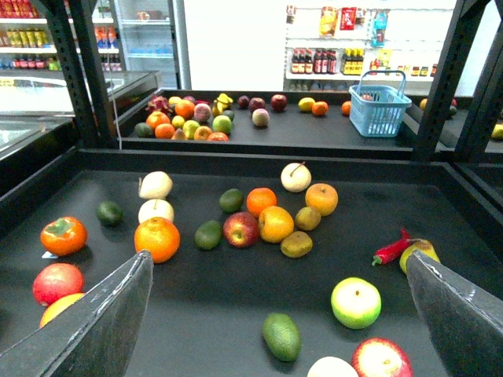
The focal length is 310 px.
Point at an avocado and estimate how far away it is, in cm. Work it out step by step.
Position in the image: (282, 335)
Edge pixels: (266, 345), (298, 329)
Size in pixels = sqrt((298 - 266)^2 + (345 - 329)^2) = 36 px
Physical size: about 5.7 cm
Depth = focal length * physical size / size in pixels = 310 * 5.7 / 36 = 49.1 cm
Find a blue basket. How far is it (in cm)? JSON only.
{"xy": [379, 110], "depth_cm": 132.4}
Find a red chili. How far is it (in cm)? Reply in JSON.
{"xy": [391, 248], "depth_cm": 69.6}
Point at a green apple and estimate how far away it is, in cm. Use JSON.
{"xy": [355, 301], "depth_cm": 53.1}
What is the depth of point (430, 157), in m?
1.009
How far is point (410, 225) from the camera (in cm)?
81.4
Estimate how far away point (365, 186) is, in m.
0.986
